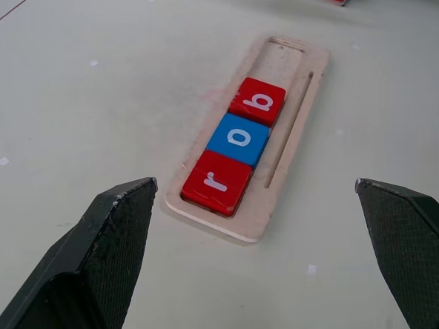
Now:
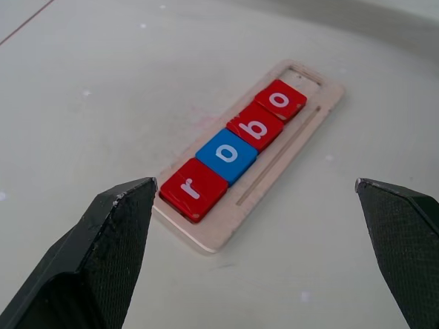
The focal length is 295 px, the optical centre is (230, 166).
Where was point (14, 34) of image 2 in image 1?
[20, 3]
